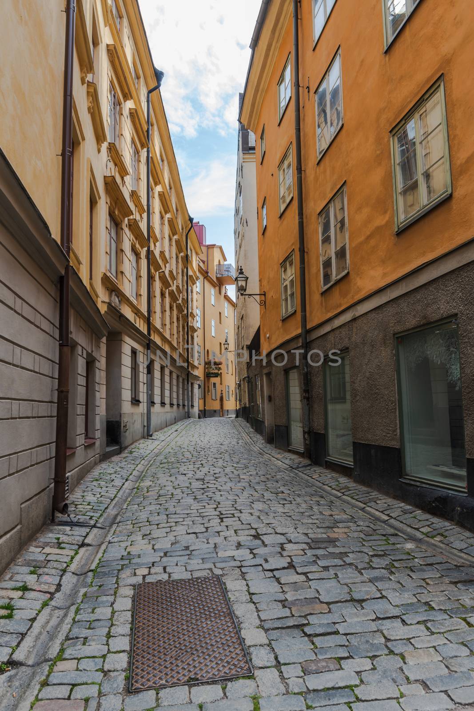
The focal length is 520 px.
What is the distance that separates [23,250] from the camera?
16.8 ft

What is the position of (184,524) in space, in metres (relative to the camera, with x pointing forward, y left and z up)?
(6.23, 0.63, -2.01)

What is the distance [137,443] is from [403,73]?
1184 centimetres

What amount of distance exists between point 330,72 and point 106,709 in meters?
10.9

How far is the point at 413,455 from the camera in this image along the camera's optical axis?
6.92 m

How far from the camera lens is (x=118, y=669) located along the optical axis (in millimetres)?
3061

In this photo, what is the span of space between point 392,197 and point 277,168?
839 centimetres

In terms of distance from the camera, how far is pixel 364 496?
752cm

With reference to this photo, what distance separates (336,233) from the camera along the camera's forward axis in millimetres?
10000

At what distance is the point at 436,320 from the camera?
616cm

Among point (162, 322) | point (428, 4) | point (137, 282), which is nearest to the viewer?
point (428, 4)

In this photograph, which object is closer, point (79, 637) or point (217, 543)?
point (79, 637)

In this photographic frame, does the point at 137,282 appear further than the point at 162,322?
No

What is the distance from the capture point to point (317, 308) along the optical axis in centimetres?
1126

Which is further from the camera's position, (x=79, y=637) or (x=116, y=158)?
(x=116, y=158)

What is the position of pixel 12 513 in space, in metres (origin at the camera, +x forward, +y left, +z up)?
(4.66, 2.00, -1.40)

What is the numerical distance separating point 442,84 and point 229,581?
19.3 ft

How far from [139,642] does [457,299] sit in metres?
4.53

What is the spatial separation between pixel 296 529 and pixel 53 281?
13.6ft

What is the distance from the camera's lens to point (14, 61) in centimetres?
509

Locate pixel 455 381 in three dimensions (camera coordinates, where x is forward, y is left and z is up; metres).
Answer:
(5.95, -2.48, -0.29)

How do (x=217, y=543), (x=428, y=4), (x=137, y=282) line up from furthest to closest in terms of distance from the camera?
(x=137, y=282)
(x=428, y=4)
(x=217, y=543)

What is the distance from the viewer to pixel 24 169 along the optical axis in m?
5.52
